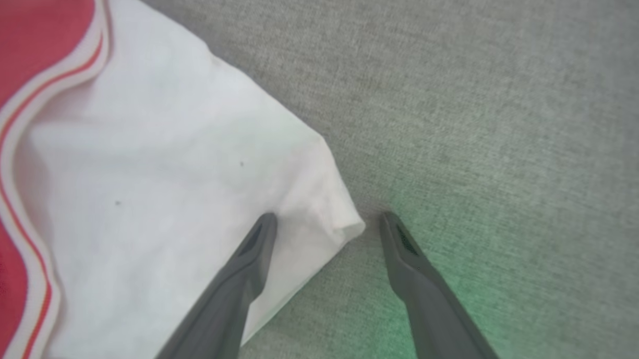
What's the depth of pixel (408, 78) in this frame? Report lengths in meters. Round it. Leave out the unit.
0.10
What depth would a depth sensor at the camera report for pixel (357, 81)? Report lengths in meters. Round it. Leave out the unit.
0.10
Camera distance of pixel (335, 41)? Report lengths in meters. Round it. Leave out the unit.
0.10
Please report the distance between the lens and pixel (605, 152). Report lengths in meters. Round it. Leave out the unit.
0.09
